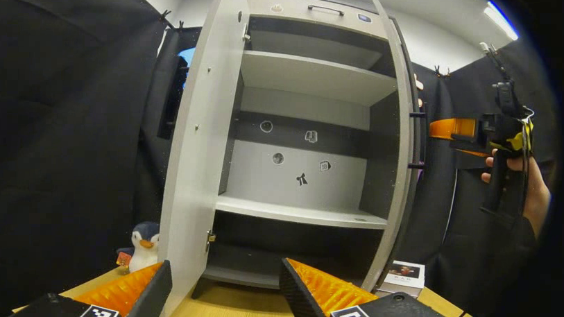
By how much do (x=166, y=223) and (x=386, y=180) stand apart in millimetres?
582

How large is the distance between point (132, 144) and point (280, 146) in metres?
0.687

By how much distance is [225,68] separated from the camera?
1.208 ft

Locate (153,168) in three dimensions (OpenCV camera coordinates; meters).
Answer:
(-0.605, 0.050, 0.924)

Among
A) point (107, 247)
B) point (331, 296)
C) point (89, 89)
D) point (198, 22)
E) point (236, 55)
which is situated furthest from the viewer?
point (198, 22)

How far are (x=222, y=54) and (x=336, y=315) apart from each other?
393 millimetres

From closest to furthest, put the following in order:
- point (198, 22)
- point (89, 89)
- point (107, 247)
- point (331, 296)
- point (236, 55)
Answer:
point (331, 296), point (236, 55), point (89, 89), point (107, 247), point (198, 22)

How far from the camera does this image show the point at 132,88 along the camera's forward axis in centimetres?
80.8

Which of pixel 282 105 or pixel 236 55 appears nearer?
pixel 236 55

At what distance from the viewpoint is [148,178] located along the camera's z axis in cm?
91.5

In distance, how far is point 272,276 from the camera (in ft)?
1.594

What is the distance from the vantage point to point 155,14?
0.832 meters

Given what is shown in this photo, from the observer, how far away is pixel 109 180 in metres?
0.722

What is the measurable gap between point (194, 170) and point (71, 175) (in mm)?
675

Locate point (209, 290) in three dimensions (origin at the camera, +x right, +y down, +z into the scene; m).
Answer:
(-0.185, 0.438, 0.515)

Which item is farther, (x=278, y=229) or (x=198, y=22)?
(x=198, y=22)

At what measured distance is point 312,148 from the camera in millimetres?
761

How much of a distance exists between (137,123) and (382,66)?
1.067m

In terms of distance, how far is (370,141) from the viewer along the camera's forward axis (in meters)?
0.769

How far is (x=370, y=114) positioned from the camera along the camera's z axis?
78.6cm

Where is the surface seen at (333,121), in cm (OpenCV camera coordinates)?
(18.8, -14.8, 77.6)

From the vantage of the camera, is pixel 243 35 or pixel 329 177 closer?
pixel 243 35

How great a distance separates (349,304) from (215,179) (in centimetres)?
36.9
